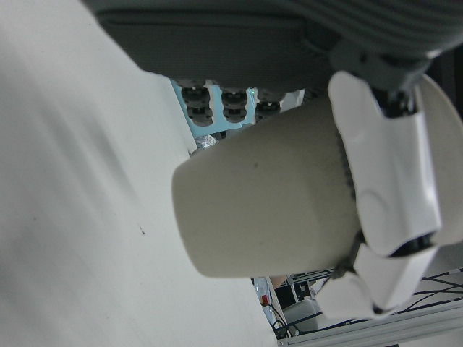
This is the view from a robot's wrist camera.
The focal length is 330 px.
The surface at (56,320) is 0mm above the table.
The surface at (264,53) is 145mm above the table.
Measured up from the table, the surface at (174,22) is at 127mm.
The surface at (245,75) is 138mm above the table.
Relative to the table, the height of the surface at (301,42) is 153mm.
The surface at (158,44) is 120mm above the table.
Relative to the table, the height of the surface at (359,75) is 163mm.
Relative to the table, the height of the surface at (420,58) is 173mm.
